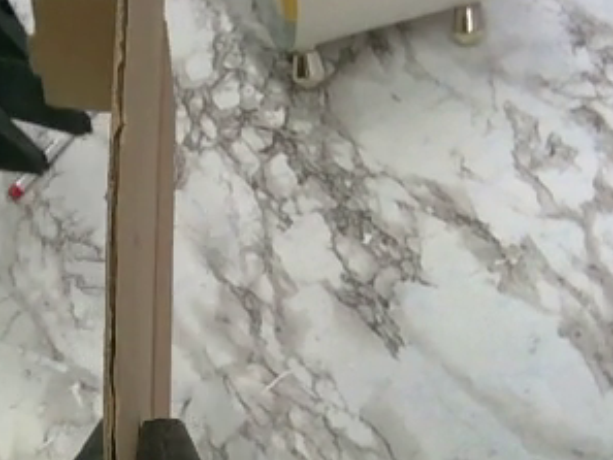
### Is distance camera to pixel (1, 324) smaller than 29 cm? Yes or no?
no

